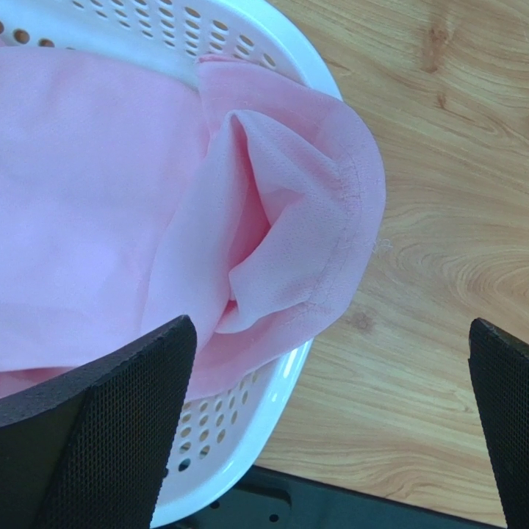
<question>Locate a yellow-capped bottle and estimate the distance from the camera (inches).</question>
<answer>I can't find the yellow-capped bottle in this picture.</answer>
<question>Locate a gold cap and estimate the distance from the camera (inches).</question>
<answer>I can't spot any gold cap.</answer>
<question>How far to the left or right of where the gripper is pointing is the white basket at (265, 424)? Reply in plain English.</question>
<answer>My estimate is 1.2 inches left.</answer>
